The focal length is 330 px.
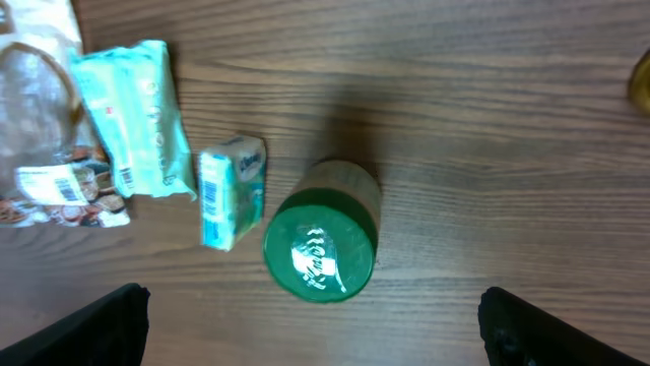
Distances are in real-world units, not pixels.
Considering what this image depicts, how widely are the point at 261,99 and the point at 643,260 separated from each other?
0.969 feet

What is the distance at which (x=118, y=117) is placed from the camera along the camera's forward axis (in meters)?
0.246

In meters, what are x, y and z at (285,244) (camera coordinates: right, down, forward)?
(-0.020, 0.036, 0.185)

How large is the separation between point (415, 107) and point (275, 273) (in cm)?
14.3

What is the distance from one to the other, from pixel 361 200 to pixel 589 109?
15.5cm

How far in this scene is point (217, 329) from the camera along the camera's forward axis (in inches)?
13.51

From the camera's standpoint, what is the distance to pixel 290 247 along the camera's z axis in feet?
0.607

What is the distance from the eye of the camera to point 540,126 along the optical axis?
21.3 centimetres

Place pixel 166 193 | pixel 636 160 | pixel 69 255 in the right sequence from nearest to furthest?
pixel 636 160, pixel 166 193, pixel 69 255

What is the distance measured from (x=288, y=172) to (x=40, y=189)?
0.702 ft

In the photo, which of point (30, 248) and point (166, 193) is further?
point (30, 248)

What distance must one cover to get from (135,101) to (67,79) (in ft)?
0.234

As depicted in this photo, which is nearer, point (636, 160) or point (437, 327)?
point (636, 160)

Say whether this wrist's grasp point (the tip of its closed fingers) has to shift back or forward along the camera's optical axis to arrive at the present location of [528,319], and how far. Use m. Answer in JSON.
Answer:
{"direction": "back", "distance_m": 0.021}

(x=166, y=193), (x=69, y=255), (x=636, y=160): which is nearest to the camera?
(x=636, y=160)

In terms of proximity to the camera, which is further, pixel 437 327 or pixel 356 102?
pixel 437 327

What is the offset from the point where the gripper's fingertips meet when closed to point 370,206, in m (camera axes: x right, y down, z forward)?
(0.029, -0.019, 0.106)

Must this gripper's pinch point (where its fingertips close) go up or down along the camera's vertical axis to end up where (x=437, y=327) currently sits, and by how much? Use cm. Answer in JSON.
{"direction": "down", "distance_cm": 9.3}

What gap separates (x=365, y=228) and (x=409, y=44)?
0.405 ft

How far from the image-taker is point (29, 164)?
0.272 meters

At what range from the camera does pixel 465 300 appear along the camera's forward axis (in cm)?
27.0

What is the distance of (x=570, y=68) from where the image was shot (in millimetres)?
198

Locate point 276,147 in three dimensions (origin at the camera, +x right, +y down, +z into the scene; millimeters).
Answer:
(-35, -26, 257)

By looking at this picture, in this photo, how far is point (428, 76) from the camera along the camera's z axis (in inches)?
8.53

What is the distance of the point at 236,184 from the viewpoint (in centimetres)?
22.3

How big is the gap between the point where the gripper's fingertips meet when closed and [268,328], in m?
0.264

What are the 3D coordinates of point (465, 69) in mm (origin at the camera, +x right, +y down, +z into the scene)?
(92, -72, 210)
